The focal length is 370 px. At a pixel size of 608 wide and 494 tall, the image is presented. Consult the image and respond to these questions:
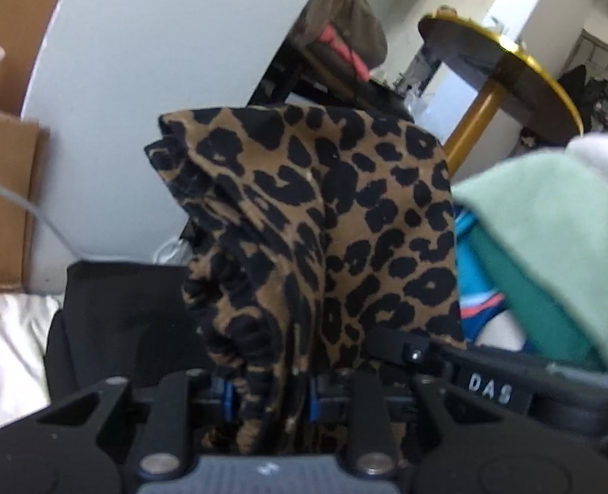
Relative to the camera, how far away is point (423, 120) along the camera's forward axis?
6.082 ft

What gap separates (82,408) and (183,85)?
0.35 m

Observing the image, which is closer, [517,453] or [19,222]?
[517,453]

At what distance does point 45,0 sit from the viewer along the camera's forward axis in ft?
1.27

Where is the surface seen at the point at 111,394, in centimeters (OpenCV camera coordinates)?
(-4.9, 3.8, 7.8)

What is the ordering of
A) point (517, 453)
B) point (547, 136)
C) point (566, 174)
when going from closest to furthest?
point (517, 453), point (566, 174), point (547, 136)

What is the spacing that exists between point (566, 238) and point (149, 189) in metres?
0.42

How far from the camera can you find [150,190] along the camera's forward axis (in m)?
0.40

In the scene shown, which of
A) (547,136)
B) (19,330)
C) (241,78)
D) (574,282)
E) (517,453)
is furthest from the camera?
(547,136)

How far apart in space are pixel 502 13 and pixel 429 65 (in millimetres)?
1078

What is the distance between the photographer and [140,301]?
0.38 meters

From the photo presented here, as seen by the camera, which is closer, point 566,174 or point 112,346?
point 566,174

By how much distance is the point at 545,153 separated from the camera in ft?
0.89

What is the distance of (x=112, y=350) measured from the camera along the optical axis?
312mm

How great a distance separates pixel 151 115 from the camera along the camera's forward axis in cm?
34.1

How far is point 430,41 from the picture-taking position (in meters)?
0.97

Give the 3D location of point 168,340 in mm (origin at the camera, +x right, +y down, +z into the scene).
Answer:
(-144, 100, 364)

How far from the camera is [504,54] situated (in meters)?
0.67

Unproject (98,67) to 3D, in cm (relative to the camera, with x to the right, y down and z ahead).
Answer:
(-18.8, -17.4, 27.4)

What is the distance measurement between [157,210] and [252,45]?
0.741ft

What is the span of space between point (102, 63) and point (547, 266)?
0.42 meters

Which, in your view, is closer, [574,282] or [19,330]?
[574,282]

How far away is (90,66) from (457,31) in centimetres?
85.8
